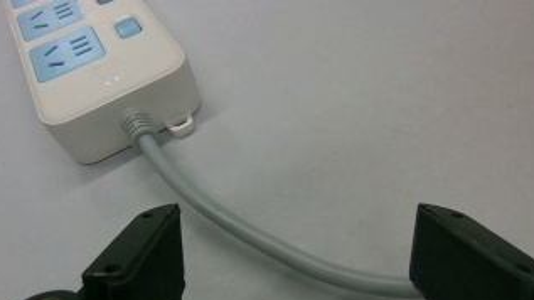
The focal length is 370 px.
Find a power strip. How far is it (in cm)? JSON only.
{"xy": [105, 63], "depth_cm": 17.2}
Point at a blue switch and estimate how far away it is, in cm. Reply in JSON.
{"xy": [127, 27], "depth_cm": 18.7}
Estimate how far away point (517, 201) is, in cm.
14.3
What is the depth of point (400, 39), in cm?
20.3
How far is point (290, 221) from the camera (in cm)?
14.9
